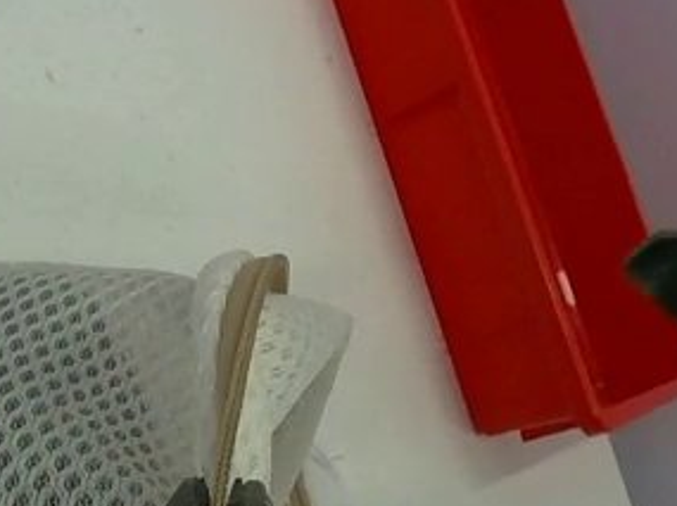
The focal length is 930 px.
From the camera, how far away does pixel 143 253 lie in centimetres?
37.0

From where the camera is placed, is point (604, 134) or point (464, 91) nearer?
point (464, 91)

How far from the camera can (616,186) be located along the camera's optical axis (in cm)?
78.1

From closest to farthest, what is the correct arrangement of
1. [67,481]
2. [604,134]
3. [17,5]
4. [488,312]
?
[67,481] → [17,5] → [488,312] → [604,134]

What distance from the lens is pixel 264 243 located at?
445mm

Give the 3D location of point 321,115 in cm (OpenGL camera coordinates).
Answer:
(-1.0, 7.8, -54.2)

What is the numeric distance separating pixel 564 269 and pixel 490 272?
0.28 metres

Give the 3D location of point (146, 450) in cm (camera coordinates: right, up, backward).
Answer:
(-3.7, -3.7, -17.1)

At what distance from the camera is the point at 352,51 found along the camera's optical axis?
23.90 inches

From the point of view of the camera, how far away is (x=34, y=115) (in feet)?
1.14

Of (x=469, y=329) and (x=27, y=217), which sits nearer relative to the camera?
(x=27, y=217)

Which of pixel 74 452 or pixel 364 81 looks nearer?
pixel 74 452

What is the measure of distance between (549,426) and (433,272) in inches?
4.63

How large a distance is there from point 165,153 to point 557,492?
379mm

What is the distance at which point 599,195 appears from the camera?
31.02 inches

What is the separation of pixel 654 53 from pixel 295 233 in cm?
47.2

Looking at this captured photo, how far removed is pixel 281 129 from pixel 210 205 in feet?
0.31

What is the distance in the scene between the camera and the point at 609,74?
2.721 ft

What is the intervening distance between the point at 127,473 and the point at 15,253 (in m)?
0.17

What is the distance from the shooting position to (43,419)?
0.581ft

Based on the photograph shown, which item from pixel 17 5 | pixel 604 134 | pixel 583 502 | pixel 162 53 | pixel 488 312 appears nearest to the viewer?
pixel 17 5

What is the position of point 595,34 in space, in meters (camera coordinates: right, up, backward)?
(0.222, 0.188, -0.838)

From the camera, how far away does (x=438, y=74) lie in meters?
0.56
